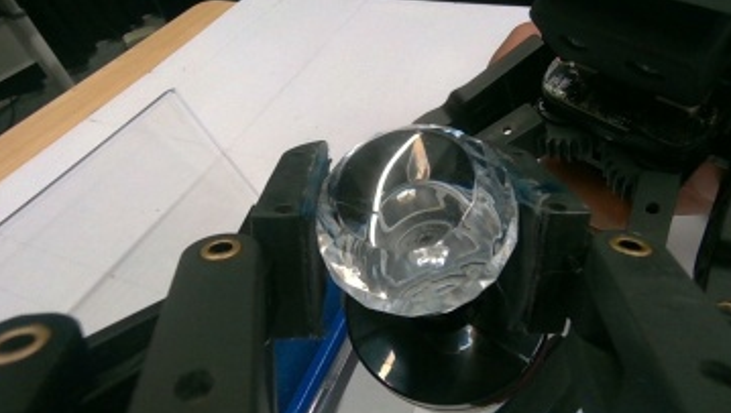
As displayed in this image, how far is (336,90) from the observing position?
38.1 cm

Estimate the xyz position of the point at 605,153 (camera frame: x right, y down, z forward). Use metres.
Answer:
(0.074, -0.016, 0.132)

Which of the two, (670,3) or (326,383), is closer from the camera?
(670,3)

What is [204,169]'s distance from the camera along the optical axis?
24.8 cm

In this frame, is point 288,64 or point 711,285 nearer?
point 711,285

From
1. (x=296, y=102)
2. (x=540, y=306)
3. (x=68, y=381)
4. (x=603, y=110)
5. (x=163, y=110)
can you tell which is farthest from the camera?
(x=296, y=102)

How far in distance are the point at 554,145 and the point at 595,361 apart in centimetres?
8.7

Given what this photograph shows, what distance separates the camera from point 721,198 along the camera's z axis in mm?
113

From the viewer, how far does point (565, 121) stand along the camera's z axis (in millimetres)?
139

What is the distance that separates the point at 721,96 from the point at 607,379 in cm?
9.4

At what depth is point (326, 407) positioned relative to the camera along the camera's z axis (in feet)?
0.656

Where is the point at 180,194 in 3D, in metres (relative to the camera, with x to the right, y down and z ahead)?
(-0.100, -0.007, 0.241)

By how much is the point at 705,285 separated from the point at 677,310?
5.8 cm

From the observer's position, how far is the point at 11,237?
17.4cm

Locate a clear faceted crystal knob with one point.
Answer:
(416, 218)

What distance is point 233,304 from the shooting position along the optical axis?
0.065m

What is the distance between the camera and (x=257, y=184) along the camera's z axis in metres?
0.309

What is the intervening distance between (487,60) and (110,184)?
1.032 ft
